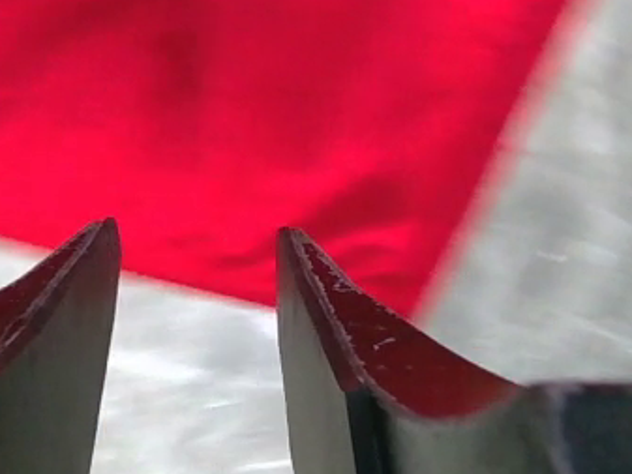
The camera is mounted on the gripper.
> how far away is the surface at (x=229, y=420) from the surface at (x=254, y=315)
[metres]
0.042 metres
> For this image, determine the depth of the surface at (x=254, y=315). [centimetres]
24.4 centimetres
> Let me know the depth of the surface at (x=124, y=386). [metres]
0.246 metres
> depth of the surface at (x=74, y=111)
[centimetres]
20.2 centimetres
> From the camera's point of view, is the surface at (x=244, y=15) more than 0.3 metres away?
No
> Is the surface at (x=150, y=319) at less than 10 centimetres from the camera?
No
